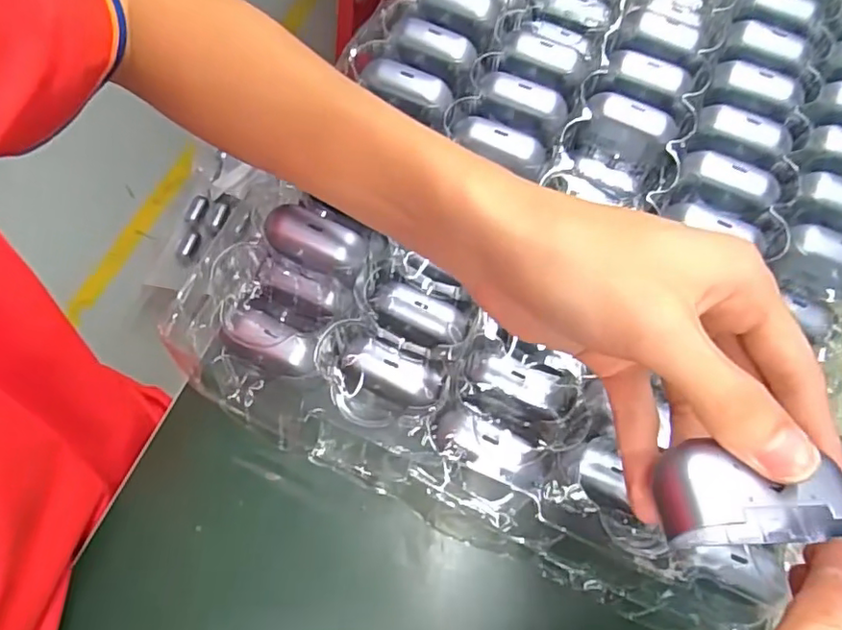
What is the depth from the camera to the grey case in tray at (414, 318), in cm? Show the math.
Edges: (372, 296), (465, 338)
Physical size parallel to the image plane ≈ 5.9 cm
Size in the image = √((465 - 372)² + (338 - 296)²) = 102 px
Focal length ≈ 590 px
Distance from the camera = focal length · physical size / size in the image = 590 · 5.9 / 102 = 34.1 cm
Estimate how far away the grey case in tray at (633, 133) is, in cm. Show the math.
Edges: (587, 102), (673, 138)
Physical size parallel to the image plane ≈ 5.8 cm
Size in the image = √((673 - 587)² + (138 - 102)²) = 93 px
Distance from the camera = focal length · physical size / size in the image = 590 · 5.8 / 93 = 36.8 cm
